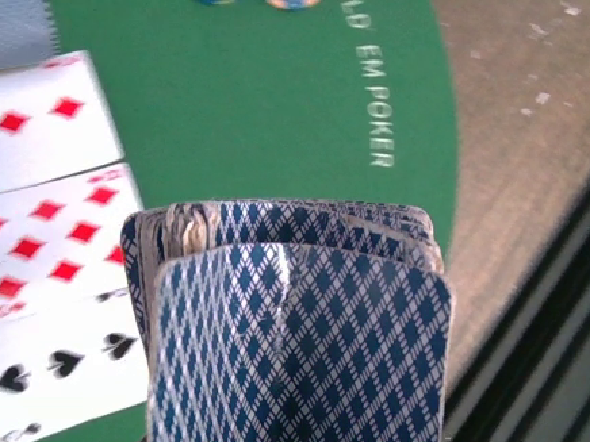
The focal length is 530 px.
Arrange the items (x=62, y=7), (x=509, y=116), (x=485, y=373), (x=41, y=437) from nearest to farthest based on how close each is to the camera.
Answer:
(x=41, y=437), (x=62, y=7), (x=485, y=373), (x=509, y=116)

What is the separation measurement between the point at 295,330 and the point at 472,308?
0.861 ft

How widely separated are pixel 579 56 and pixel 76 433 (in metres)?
0.368

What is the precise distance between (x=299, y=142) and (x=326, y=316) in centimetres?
23.3

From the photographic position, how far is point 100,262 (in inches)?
9.98

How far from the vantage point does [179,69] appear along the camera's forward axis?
0.923 ft

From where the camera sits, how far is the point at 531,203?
32.4cm

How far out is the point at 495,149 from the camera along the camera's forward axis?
12.70 inches

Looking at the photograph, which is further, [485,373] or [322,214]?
[485,373]

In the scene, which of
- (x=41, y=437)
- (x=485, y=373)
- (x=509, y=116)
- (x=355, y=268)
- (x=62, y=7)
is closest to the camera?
(x=355, y=268)

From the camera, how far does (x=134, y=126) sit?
0.891 ft

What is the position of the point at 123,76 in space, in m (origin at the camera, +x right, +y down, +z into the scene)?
(-0.088, -0.074, 0.274)

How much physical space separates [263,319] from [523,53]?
0.327 m

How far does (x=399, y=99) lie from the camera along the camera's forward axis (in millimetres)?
309

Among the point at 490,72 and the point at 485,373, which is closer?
the point at 485,373

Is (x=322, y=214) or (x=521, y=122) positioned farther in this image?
(x=521, y=122)

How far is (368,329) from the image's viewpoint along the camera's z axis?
0.064m

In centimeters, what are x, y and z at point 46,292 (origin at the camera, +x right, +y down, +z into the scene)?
(-11.8, 3.4, 24.6)

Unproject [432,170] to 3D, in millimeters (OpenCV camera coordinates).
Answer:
(79, -28, 309)

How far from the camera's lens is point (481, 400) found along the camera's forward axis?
303mm

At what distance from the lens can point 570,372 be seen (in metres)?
0.313
